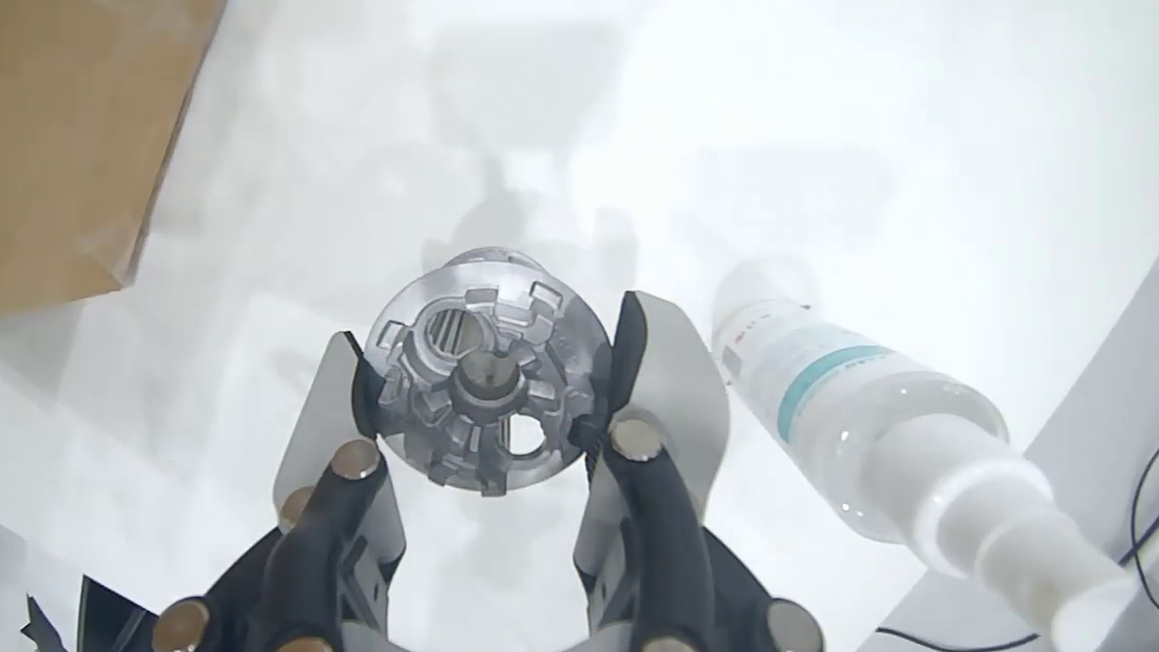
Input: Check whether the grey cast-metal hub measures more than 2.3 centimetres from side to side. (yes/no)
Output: Yes
